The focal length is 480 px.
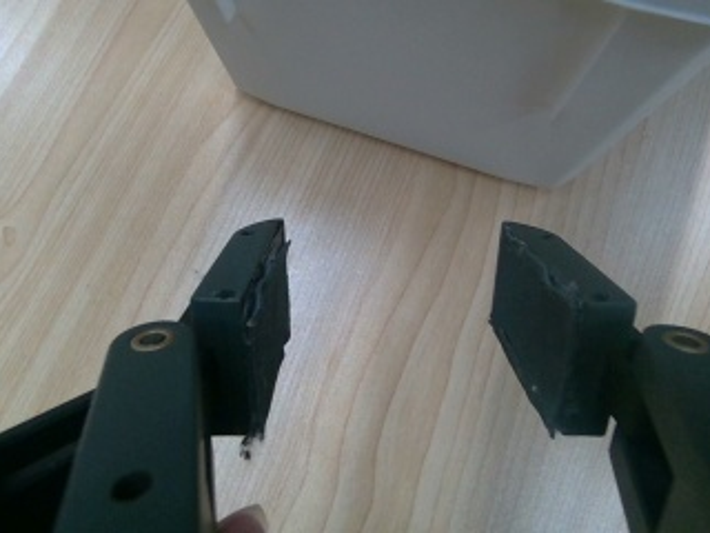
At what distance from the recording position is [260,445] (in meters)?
0.19

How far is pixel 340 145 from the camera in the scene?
215 millimetres

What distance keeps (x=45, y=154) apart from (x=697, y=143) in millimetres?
293

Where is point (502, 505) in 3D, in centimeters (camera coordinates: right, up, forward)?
(5.6, -9.1, 18.2)

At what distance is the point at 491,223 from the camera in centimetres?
20.5

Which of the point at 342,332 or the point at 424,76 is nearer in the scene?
the point at 424,76

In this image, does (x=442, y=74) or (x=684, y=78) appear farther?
(x=442, y=74)

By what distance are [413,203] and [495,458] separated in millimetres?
108

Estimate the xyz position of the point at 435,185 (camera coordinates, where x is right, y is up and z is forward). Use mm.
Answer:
(35, 35, 210)

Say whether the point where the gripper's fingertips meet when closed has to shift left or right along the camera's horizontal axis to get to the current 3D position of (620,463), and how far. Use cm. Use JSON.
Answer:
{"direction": "right", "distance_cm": 3.5}

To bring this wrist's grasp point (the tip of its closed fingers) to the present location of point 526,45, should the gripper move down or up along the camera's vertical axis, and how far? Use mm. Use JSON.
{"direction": "up", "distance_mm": 51}

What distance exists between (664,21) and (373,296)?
0.13 metres

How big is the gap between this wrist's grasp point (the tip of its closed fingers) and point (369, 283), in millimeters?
95

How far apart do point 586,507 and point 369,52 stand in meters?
0.18

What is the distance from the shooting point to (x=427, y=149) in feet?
0.66

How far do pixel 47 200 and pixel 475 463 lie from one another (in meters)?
0.21

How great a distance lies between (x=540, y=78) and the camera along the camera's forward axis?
0.13 metres

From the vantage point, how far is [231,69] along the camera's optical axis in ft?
0.64

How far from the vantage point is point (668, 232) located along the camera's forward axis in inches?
7.84

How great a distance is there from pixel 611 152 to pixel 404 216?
95mm

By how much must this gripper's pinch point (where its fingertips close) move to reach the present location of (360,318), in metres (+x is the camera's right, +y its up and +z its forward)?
(-0.004, -0.026, 0.092)

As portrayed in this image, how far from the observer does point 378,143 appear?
0.705ft

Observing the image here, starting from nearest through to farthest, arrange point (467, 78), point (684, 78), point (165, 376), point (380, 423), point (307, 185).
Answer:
point (165, 376)
point (684, 78)
point (467, 78)
point (380, 423)
point (307, 185)

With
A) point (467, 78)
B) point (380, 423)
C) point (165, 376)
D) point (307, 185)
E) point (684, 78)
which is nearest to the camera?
point (165, 376)

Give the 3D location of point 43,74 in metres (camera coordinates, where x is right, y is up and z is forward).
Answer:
(-0.149, 0.092, 0.231)

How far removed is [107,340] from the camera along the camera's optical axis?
0.20m

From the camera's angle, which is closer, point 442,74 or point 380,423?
point 442,74
